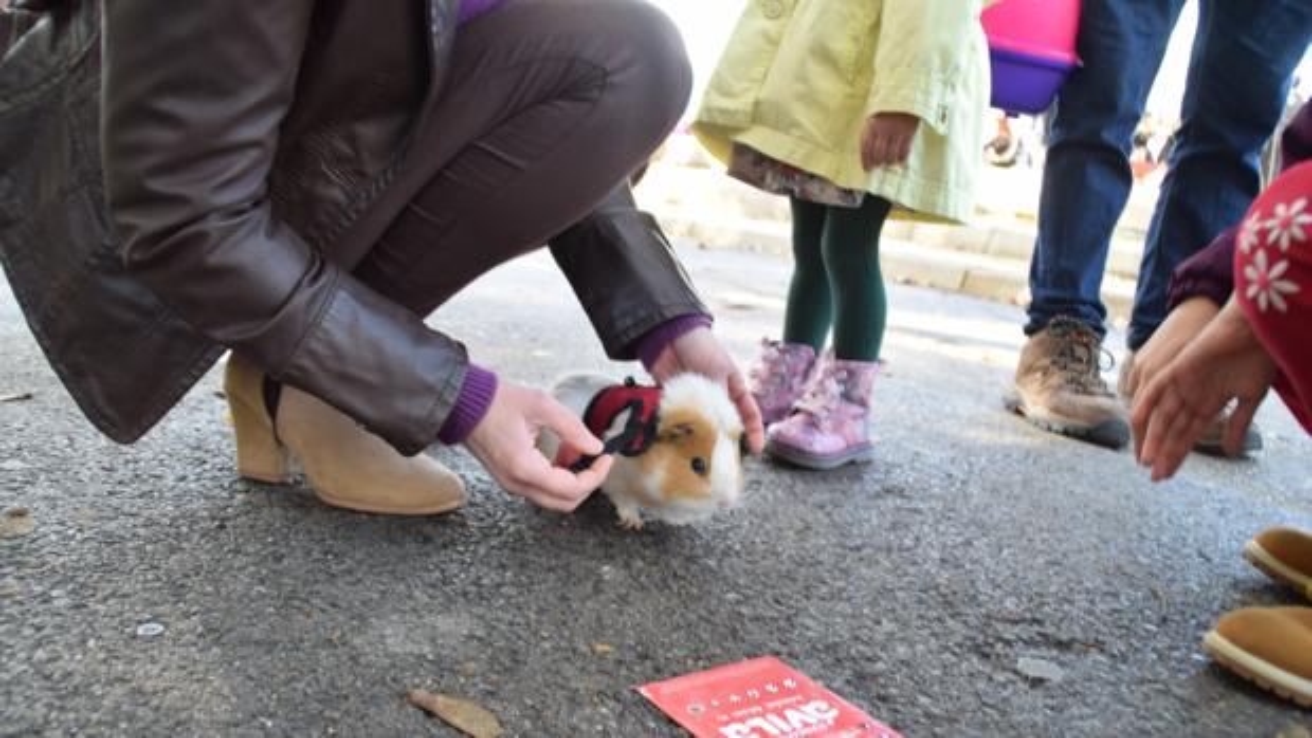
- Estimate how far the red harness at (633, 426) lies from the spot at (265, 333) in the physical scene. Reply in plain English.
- ~0.38 m
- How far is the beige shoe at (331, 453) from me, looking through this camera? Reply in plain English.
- The camera is 1.31 m from the beige shoe at (331, 453).
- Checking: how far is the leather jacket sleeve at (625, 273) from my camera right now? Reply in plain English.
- It's 1.39 m away.
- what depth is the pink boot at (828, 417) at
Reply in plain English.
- Around 1.67 m.
